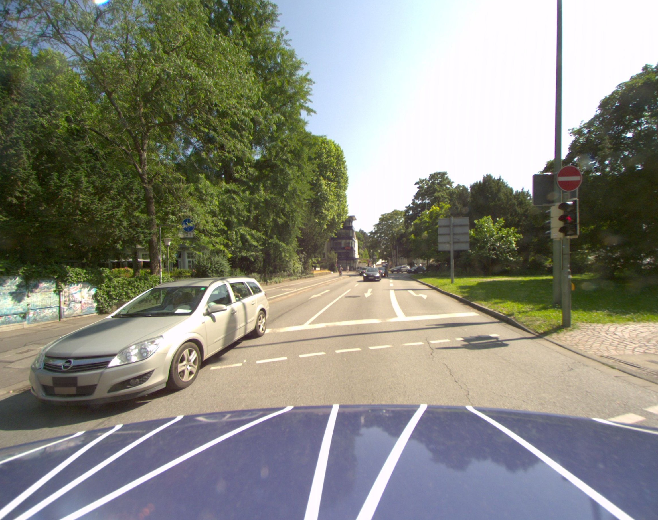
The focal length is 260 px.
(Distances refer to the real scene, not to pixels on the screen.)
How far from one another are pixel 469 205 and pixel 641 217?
66.7ft

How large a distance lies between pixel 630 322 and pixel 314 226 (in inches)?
1153

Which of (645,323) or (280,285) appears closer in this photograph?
(645,323)

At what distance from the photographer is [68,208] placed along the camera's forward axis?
734cm

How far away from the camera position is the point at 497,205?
29.2 metres

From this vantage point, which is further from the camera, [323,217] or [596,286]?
[323,217]

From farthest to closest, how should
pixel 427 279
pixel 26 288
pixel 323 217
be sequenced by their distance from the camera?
pixel 323 217 > pixel 427 279 > pixel 26 288

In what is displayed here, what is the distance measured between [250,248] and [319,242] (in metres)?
13.5

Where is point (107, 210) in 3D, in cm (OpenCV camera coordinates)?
(-669, -146, 817)

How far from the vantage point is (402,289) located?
1839 centimetres

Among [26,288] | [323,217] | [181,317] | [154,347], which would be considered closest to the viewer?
[154,347]

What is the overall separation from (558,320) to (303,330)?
23.4 feet

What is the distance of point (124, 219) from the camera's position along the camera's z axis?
9.06 m

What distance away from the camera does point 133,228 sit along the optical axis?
33.9 feet

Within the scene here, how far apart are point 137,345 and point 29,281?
287 inches

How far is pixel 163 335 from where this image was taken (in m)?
3.62

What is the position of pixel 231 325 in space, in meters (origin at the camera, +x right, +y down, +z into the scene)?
(-1.82, 1.23, 4.84)

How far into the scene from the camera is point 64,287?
839cm

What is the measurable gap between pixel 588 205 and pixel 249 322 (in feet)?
57.9

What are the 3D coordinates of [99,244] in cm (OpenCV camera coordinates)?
(-878, -57, 1030)

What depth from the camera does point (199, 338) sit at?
3.92 metres

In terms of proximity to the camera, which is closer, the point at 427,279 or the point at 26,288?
the point at 26,288

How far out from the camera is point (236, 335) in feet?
16.4
